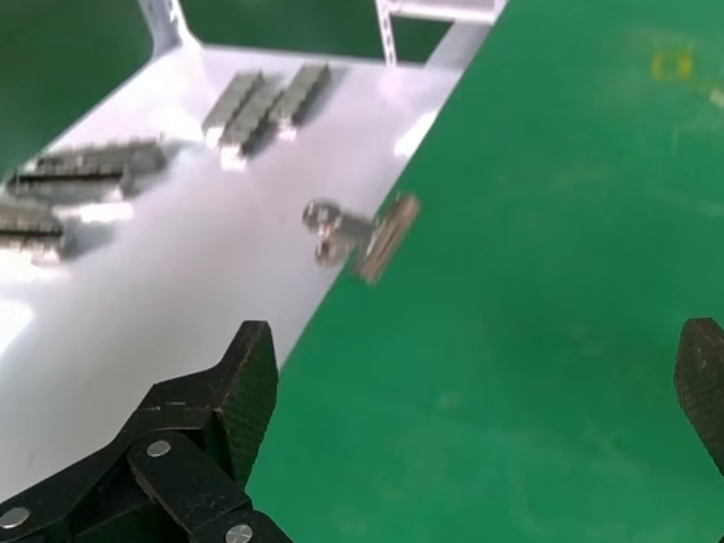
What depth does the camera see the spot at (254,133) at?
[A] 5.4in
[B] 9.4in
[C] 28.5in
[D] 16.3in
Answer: [C] 28.5in
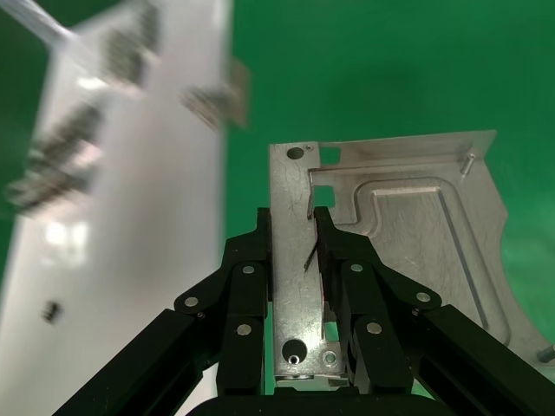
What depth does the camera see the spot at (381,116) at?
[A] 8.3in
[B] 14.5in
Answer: [B] 14.5in
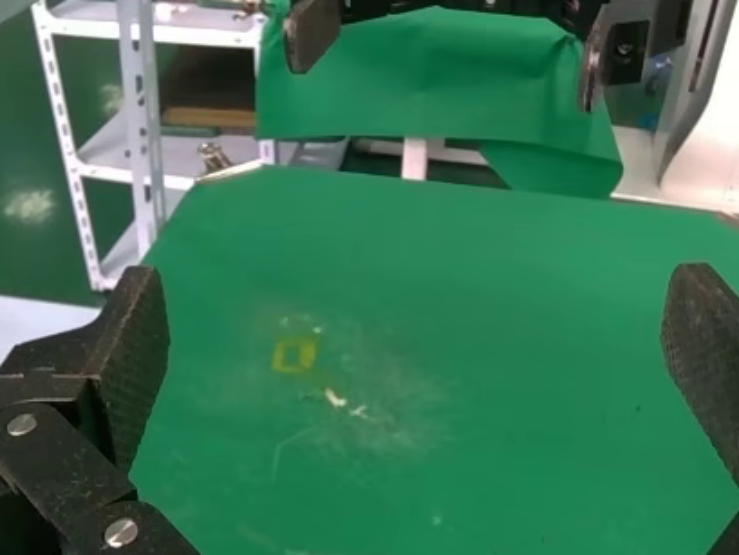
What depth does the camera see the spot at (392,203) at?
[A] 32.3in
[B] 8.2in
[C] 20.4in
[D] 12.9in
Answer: [A] 32.3in
